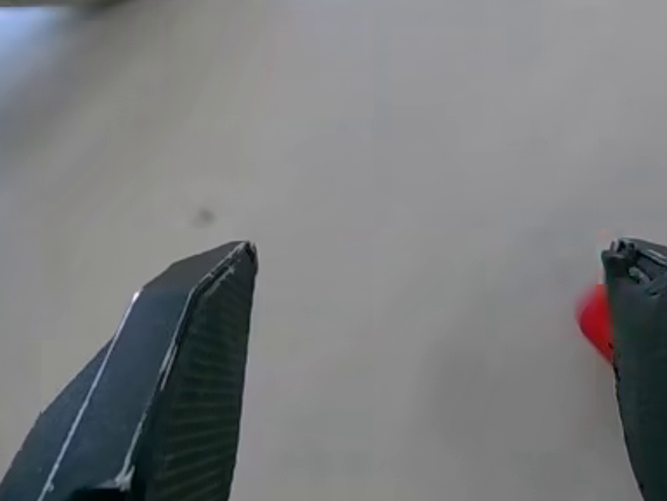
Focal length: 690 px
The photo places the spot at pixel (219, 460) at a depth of 7.9 centimeters.
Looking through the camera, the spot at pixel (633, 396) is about 8.9 centimeters away.
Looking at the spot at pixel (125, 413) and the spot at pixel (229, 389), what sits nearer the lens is the spot at pixel (125, 413).
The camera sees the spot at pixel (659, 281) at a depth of 8.0 centimeters.
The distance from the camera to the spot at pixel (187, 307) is 7.4 centimeters.
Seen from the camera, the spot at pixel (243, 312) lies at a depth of 9.5 centimeters.
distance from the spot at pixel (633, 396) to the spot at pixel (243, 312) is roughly 5.3 centimeters
